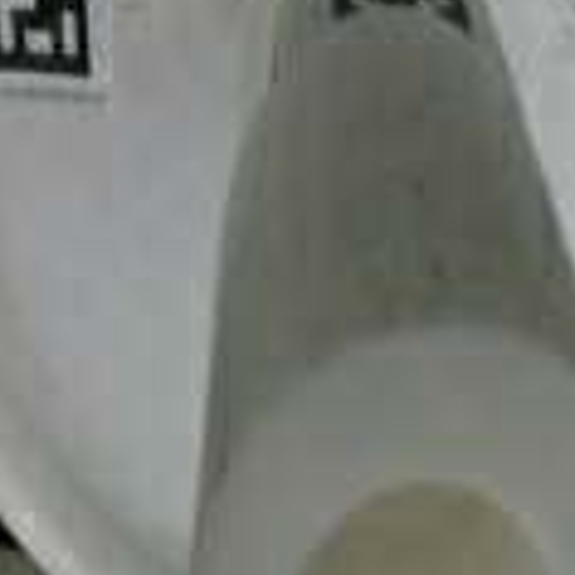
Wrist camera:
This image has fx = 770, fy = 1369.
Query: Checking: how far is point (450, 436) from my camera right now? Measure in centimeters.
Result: 6.3
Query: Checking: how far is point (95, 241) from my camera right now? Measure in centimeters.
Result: 16.9
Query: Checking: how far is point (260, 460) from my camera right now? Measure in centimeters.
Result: 6.5
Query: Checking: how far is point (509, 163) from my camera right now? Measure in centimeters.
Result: 7.8
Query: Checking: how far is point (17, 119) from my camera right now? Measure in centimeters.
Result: 16.1
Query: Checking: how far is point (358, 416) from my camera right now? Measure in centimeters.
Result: 6.3
